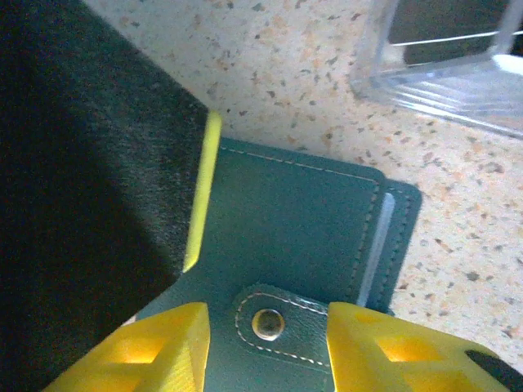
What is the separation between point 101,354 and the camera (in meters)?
0.064

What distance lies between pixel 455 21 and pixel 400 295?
0.276 ft

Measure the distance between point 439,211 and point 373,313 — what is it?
0.046 meters

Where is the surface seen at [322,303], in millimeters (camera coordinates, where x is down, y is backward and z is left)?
(31, -96, -18)

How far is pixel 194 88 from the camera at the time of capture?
106 mm

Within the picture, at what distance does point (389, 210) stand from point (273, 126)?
4.6cm

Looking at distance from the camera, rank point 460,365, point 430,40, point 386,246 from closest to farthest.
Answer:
point 460,365 → point 430,40 → point 386,246

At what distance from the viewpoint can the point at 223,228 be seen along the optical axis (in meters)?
0.099

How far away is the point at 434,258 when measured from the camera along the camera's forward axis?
0.108 metres

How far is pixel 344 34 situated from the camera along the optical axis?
0.099 m

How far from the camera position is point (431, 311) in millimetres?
111

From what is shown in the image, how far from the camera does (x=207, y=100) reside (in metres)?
0.106

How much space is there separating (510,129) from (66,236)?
121 millimetres

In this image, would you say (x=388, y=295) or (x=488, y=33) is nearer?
(x=488, y=33)

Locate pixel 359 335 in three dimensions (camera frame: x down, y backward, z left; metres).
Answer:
(0.030, -0.069, -0.021)

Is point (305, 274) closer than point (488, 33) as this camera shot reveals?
No

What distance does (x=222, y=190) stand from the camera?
0.322 ft

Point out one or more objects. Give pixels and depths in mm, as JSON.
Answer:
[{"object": "tab clasp", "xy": [297, 332], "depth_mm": 96}]
